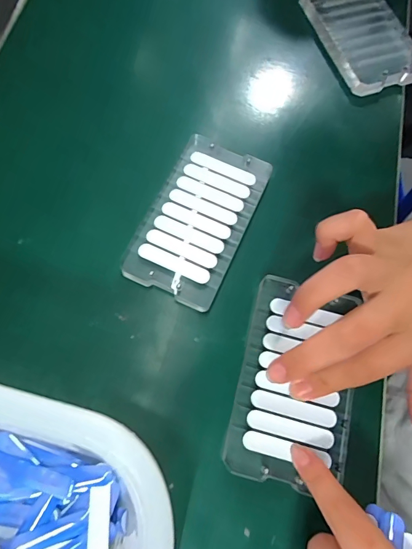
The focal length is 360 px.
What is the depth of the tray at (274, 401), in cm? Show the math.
Opposite edges: (345, 296), (301, 494)
True span ≈ 12.7 cm
Span in pixels = sqrt((345 - 301)^2 + (494 - 296)^2) = 203 px
Depth = focal length * true span / span in pixels = 360 * 12.7 / 203 = 22.5 cm
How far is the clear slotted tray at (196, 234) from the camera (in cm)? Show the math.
Opposite edges: (248, 155), (180, 303)
True span ≈ 11.9 cm
Span in pixels = sqrt((248 - 180)^2 + (303 - 155)^2) = 163 px
Depth = focal length * true span / span in pixels = 360 * 11.9 / 163 = 26.3 cm
